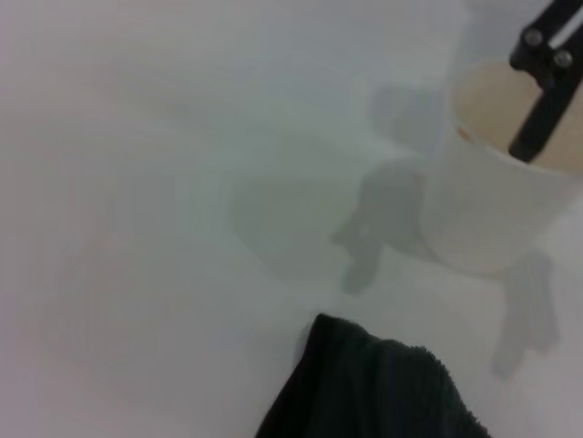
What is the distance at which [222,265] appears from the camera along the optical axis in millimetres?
257

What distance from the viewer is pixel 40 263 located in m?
0.249

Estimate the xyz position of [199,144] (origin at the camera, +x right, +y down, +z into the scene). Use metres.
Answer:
(-0.047, -0.042, 0.303)

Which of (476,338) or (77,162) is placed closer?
(476,338)

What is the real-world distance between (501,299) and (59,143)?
0.769 ft

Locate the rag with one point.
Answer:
(373, 388)

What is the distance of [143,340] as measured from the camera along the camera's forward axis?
231 millimetres

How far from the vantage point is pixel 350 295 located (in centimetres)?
25.4

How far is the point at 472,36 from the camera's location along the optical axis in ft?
1.284

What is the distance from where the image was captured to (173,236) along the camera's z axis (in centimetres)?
26.4

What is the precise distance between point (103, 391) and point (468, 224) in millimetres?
164

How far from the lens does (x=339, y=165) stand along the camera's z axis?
0.304 meters

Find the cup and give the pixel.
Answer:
(496,196)

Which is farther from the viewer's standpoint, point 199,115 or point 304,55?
point 304,55

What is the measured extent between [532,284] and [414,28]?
0.208m

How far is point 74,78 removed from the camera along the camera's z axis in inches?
12.81

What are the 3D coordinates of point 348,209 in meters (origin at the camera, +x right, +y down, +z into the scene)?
(0.033, -0.006, 0.285)

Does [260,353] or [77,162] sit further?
[77,162]

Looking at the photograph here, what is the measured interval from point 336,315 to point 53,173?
0.157 meters
